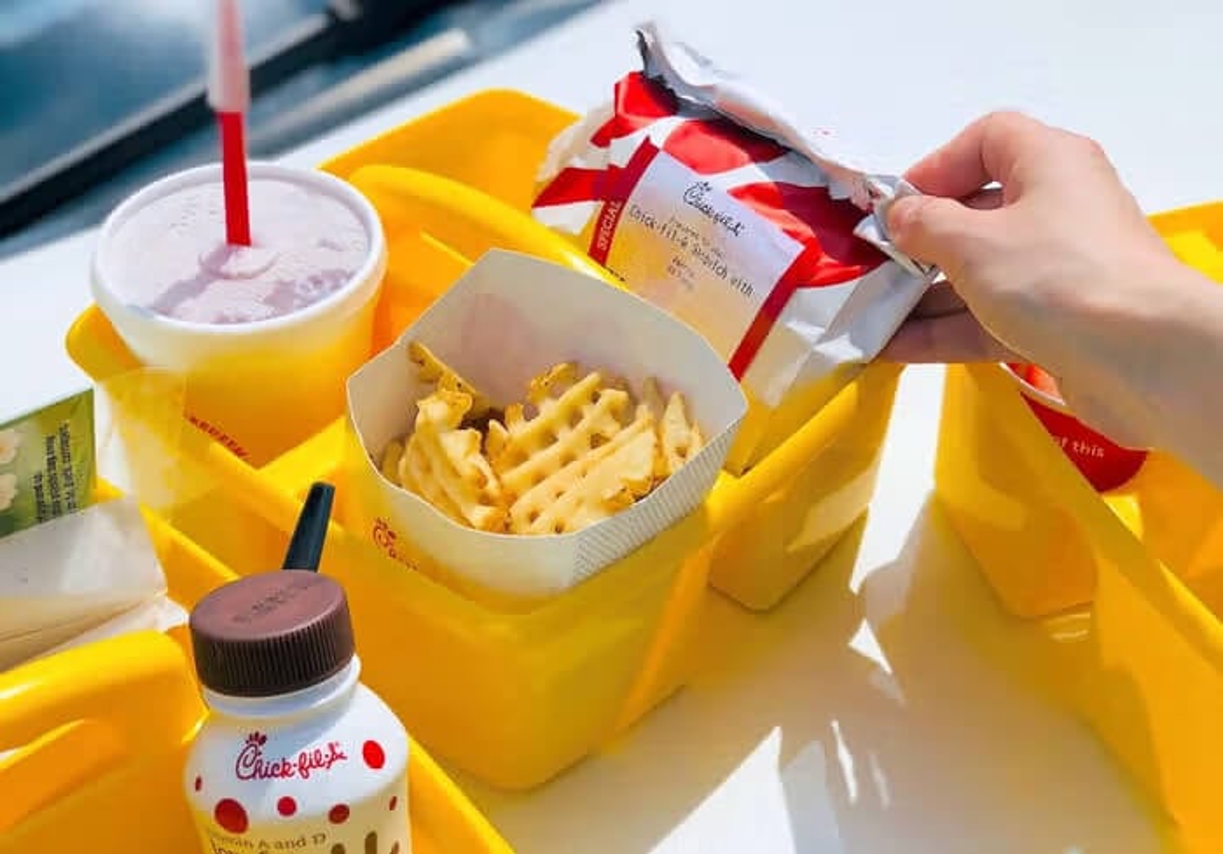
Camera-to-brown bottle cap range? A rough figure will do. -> 22 inches
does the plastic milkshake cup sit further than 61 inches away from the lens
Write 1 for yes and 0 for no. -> 0
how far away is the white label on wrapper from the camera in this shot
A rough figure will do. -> 29 inches
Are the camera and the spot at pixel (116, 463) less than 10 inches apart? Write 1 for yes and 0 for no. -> 0
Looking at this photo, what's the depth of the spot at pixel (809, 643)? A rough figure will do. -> 30 inches
